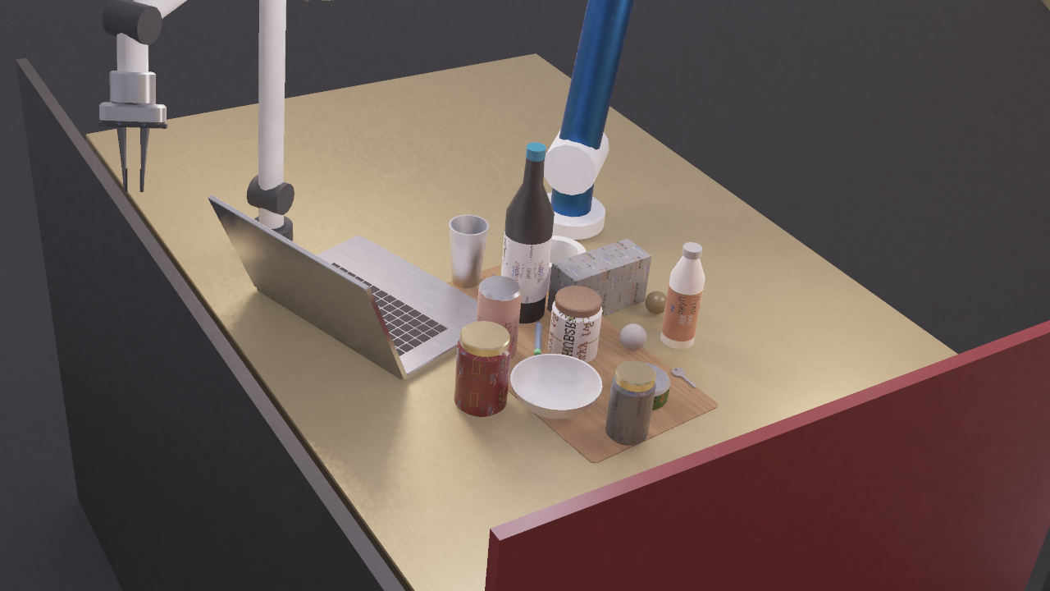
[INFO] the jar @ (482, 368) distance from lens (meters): 1.9
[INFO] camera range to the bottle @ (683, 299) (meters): 2.1
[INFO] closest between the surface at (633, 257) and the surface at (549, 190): surface at (633, 257)
